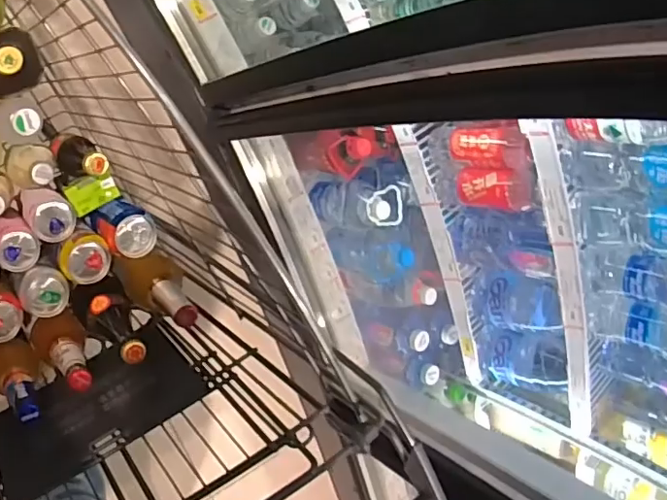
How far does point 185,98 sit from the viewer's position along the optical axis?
1020 mm

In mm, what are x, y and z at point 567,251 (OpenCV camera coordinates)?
(321, -6, 759)

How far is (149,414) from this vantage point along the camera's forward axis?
2.006 feet

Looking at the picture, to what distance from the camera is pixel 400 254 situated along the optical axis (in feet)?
3.45

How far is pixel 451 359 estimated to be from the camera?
1.20m

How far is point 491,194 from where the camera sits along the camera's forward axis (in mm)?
872

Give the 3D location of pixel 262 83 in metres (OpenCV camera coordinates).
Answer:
(-0.093, -0.247, 0.867)

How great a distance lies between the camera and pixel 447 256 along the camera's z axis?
0.98 meters

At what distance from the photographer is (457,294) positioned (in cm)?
99.1

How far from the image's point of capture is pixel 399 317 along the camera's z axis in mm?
1185

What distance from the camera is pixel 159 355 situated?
67.1 centimetres

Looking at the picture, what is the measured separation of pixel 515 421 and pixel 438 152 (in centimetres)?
48.8

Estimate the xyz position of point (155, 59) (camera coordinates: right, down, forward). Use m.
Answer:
(-0.291, -0.341, 0.986)

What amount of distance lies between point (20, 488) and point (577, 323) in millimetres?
743
